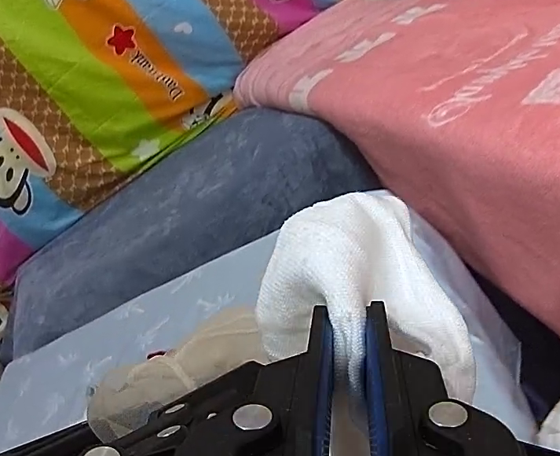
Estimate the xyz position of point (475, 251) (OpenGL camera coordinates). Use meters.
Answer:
(0.245, -0.031, -0.578)

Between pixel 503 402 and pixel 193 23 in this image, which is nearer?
pixel 503 402

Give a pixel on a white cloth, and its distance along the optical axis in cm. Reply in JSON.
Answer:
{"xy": [362, 276], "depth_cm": 12.7}

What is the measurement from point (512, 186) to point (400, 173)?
0.25 m

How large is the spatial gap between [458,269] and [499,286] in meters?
0.12

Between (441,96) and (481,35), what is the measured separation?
214 mm

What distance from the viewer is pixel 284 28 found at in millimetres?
1137

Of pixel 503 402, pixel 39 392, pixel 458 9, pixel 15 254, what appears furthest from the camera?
pixel 15 254

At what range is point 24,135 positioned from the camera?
0.95 meters

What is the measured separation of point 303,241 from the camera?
134 millimetres

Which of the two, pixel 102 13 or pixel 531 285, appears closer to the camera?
pixel 531 285

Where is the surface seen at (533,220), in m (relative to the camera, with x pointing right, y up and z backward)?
(0.246, 0.006, -0.429)

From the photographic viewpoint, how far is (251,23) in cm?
109.5

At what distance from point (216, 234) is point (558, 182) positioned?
550 millimetres

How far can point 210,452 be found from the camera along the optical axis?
72 mm

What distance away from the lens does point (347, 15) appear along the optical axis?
1.10 metres

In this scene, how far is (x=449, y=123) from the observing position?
506 mm

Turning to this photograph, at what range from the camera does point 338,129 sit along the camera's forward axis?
78.2cm
